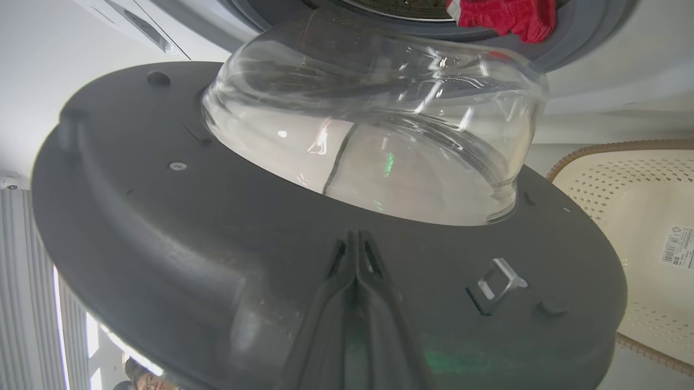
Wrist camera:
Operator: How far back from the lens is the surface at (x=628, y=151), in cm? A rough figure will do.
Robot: 32 centimeters.
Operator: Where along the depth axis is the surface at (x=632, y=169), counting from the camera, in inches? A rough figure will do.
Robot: 14 inches.
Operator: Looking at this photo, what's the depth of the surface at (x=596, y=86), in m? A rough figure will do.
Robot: 0.25 meters.
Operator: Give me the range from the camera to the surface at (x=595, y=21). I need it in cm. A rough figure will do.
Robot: 15 centimeters.
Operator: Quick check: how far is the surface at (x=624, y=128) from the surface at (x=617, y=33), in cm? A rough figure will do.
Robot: 22 centimeters.
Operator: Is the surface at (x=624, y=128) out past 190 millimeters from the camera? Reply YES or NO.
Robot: YES.
